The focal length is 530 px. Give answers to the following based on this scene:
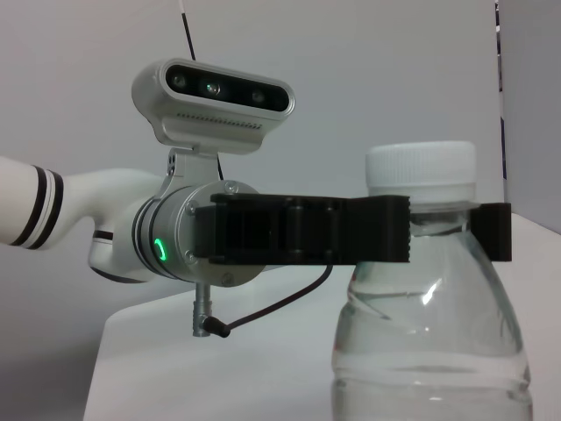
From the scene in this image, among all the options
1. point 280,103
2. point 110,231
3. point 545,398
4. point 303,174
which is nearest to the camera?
point 280,103

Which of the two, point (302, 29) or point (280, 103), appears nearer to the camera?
point (280, 103)

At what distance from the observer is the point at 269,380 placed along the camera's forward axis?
1.717 feet

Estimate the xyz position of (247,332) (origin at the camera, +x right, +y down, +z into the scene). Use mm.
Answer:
(-45, 140, 614)

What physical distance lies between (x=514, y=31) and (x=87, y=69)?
53.8cm

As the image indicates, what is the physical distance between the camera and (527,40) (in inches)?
26.41

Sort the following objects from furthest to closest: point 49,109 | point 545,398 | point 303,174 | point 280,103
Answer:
point 303,174, point 49,109, point 545,398, point 280,103

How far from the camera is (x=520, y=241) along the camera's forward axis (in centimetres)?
71.1

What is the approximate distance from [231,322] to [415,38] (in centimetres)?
43.6

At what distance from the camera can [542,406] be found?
0.431m

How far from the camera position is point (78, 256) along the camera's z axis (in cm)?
70.5

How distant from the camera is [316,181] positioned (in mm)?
746

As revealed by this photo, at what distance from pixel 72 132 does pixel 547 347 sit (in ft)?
1.891

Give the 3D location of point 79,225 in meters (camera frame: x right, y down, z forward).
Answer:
(-0.266, 0.018, 0.688)

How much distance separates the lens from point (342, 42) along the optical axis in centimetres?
69.0

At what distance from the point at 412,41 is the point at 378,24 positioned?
0.174 feet

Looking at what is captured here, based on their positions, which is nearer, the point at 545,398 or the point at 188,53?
the point at 545,398

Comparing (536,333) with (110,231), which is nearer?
(110,231)

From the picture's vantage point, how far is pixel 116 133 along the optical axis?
26.40 inches

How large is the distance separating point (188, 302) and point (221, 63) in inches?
12.41

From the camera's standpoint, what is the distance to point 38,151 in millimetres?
658

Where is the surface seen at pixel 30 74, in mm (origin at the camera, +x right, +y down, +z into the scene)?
(-301, -162, 630)

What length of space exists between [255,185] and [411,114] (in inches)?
9.35
